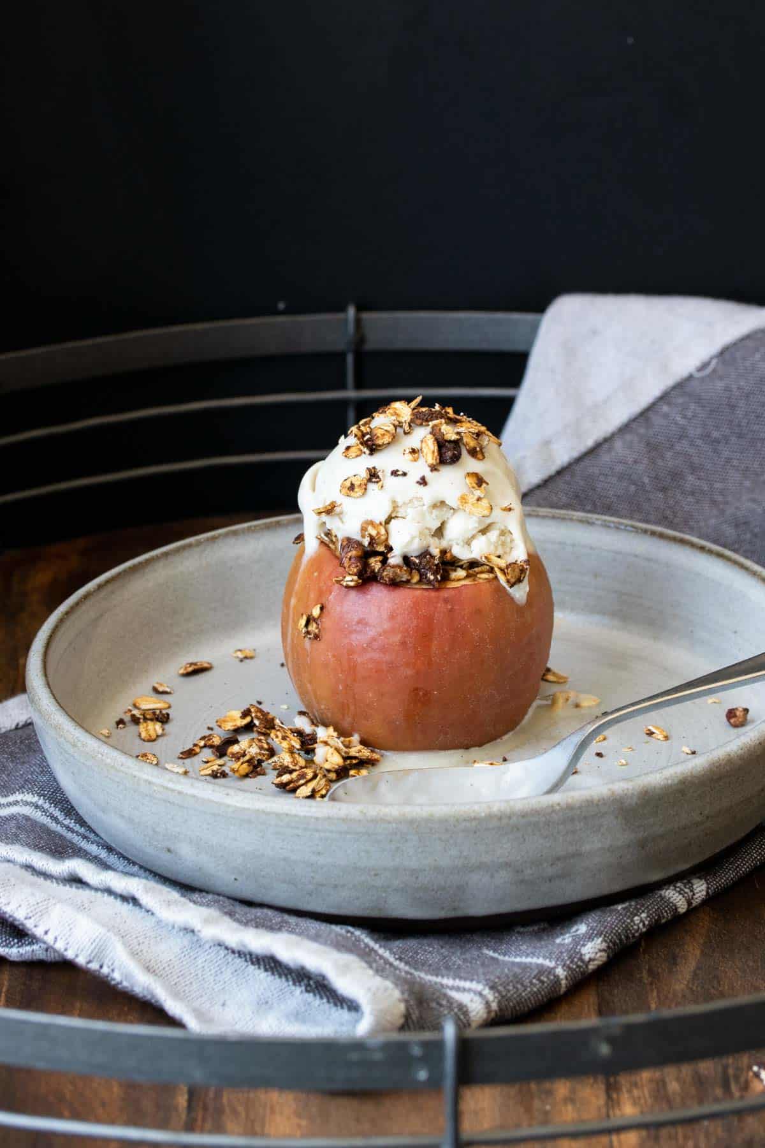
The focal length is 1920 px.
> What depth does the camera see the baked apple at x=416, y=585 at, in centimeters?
Roughly 55.4 centimeters.
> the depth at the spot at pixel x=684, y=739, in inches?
Roughly 22.8 inches.
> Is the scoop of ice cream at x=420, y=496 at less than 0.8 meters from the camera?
Yes.
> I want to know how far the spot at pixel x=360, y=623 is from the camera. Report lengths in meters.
Roughly 0.557 meters.
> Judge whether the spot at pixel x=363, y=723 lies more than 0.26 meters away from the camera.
Yes.
